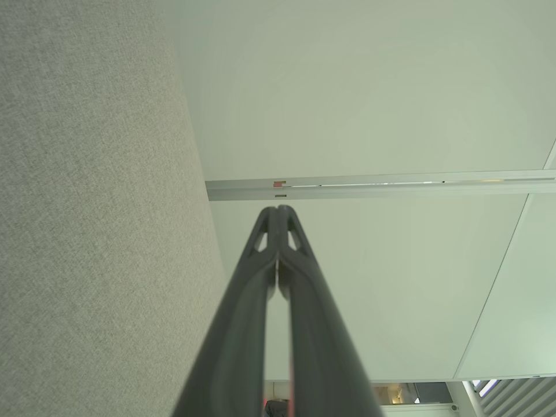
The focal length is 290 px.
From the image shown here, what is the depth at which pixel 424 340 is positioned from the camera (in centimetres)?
112.1

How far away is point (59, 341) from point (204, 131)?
25.61 inches

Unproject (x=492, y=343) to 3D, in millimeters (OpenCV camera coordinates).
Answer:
(820, 517, 1092)

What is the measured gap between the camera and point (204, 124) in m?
0.742

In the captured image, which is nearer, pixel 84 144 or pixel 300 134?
pixel 84 144

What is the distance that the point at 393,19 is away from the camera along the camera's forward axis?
60.4 centimetres

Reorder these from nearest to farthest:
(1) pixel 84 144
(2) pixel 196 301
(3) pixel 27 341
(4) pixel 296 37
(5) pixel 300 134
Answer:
1. (3) pixel 27 341
2. (1) pixel 84 144
3. (2) pixel 196 301
4. (4) pixel 296 37
5. (5) pixel 300 134

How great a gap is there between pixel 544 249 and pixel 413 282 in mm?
397

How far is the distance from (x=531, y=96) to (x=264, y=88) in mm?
646

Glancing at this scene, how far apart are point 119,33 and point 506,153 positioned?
90.3 cm

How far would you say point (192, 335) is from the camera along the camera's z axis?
39.9 centimetres

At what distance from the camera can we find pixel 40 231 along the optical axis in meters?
0.164

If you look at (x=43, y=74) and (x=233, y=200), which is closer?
(x=43, y=74)

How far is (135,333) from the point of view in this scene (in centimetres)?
26.2

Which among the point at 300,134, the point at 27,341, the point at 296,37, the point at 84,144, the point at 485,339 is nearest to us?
the point at 27,341

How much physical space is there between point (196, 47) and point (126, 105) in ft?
1.627

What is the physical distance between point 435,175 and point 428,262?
1.019 feet

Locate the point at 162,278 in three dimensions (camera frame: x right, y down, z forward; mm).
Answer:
(-128, 78, 310)

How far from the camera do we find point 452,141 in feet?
2.425

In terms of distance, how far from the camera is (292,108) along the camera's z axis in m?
0.714

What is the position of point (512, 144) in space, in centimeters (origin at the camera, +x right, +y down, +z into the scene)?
(61.1, -16.7, 73.2)

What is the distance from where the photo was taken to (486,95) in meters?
0.676
